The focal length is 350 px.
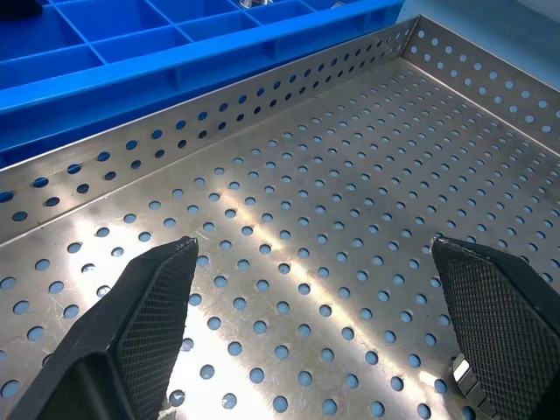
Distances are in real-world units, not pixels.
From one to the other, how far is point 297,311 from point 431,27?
324 millimetres

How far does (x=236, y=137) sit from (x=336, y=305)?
144 millimetres

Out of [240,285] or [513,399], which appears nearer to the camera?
[513,399]

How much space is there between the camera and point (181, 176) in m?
0.233

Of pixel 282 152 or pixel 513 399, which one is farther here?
pixel 282 152

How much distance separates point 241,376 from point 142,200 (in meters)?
0.121

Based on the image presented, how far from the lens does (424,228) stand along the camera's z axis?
0.793 ft

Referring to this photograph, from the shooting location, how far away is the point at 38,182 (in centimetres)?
18.0

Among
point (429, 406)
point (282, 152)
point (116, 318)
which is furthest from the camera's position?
point (282, 152)

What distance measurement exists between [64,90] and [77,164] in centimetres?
3.9

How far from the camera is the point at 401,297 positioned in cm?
20.4

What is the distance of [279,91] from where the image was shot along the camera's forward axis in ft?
0.883

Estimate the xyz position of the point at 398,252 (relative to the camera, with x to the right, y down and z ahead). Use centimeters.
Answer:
(8.0, 2.8, 22.5)

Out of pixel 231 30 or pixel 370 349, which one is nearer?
pixel 370 349

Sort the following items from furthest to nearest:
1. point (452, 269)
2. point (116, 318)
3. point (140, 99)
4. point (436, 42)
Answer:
point (436, 42)
point (140, 99)
point (452, 269)
point (116, 318)

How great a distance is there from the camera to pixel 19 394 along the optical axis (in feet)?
0.481

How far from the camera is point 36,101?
0.168 m

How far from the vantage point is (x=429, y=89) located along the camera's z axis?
13.99 inches

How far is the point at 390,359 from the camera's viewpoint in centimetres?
18.0

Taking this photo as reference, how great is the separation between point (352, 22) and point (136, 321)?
34.7cm

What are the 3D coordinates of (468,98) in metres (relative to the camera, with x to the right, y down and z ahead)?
(0.201, -0.116, 0.356)

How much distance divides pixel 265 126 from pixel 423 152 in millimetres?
138

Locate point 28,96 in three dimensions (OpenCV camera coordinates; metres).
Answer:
(-0.122, -0.056, 0.167)
